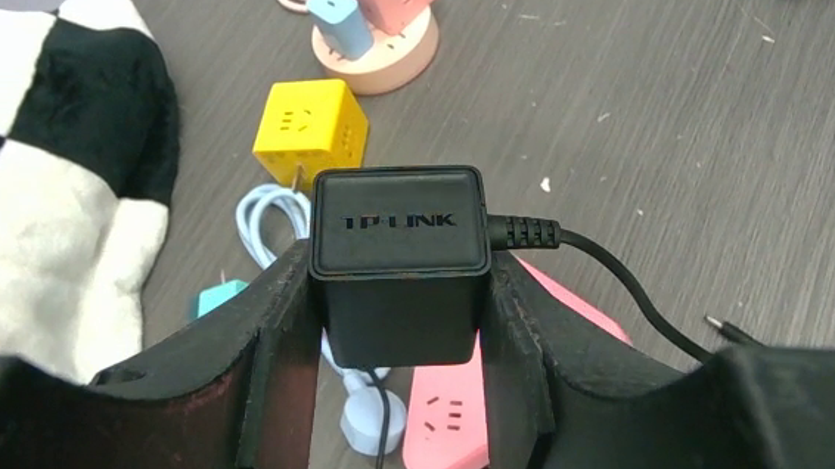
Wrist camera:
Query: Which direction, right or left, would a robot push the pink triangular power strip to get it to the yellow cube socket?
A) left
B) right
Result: A) left
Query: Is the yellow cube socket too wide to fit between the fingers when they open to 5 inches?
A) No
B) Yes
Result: A) No
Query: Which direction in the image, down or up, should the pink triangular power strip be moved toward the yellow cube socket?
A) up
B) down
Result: A) up
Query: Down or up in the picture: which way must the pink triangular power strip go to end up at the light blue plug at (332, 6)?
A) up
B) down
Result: A) up
